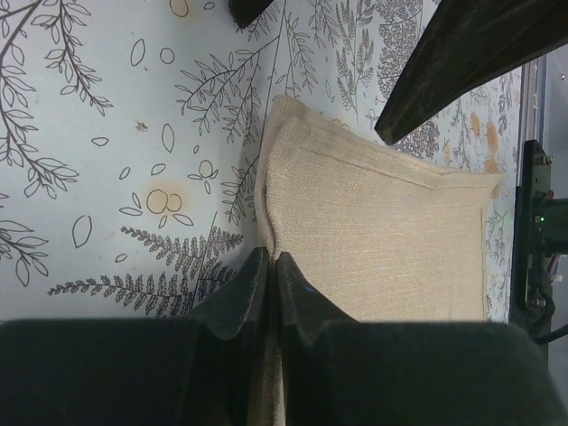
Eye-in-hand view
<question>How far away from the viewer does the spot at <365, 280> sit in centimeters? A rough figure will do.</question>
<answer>20 cm</answer>
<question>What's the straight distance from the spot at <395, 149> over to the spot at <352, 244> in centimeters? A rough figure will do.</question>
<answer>8 cm</answer>
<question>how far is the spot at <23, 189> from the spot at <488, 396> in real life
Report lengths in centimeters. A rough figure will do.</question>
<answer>12 cm</answer>
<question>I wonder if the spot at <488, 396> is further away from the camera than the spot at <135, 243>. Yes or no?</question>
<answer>No</answer>
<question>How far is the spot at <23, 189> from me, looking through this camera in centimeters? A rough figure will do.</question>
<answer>10 cm</answer>
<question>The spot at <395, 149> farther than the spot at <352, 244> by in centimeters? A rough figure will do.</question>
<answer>4 cm</answer>
